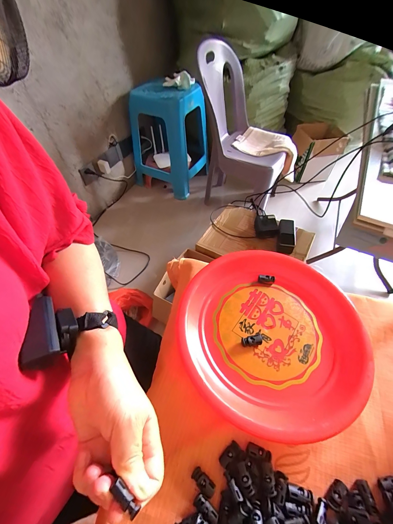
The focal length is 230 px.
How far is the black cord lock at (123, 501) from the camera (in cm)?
17.9
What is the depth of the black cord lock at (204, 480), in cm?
25.0
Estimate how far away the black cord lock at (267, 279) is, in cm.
39.0
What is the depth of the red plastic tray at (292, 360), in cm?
32.8
